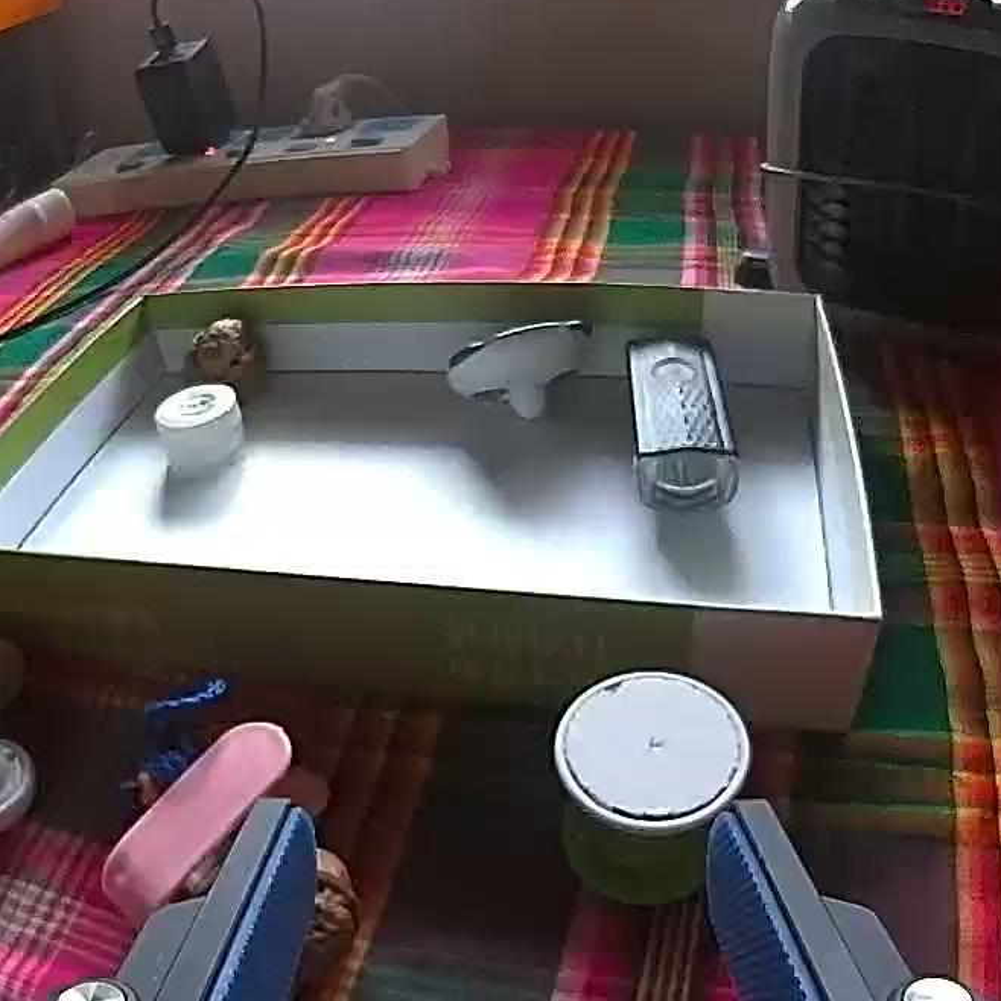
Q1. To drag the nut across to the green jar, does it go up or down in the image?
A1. Down

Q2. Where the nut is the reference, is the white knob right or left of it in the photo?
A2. Right

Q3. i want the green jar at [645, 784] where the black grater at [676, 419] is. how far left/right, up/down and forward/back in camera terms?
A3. Right by 22 millimetres / up by 78 millimetres / forward by 91 millimetres

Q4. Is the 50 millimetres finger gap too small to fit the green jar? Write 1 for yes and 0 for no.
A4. 0

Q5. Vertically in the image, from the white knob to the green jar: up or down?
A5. Down

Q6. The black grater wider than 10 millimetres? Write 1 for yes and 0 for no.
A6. 1

